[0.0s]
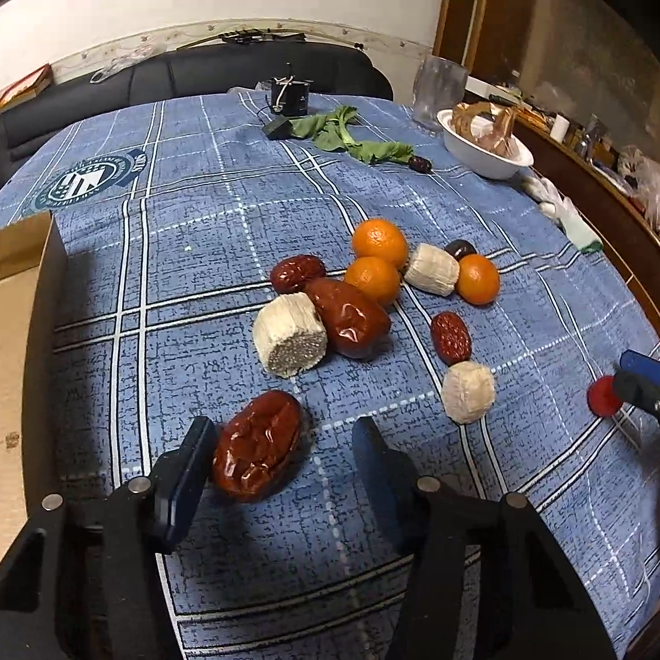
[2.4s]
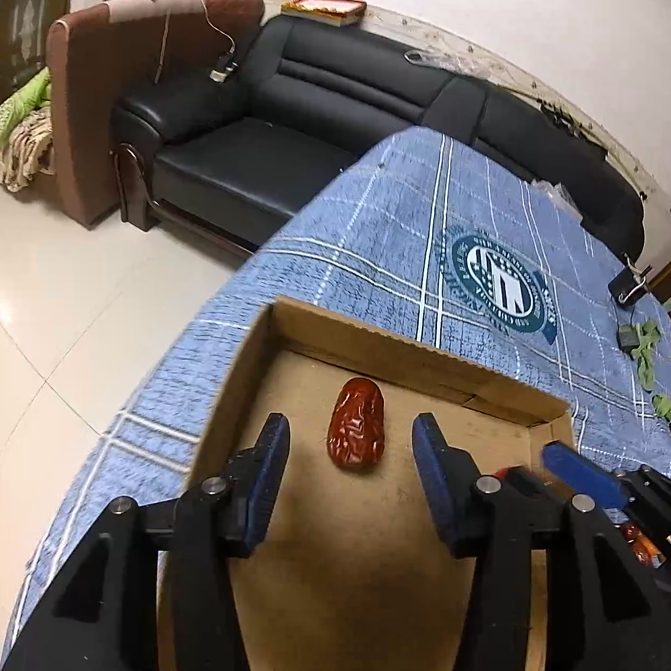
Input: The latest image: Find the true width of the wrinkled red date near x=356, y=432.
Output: 2.5 cm
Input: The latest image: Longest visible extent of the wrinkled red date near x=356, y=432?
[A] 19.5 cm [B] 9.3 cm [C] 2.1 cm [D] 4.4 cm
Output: D
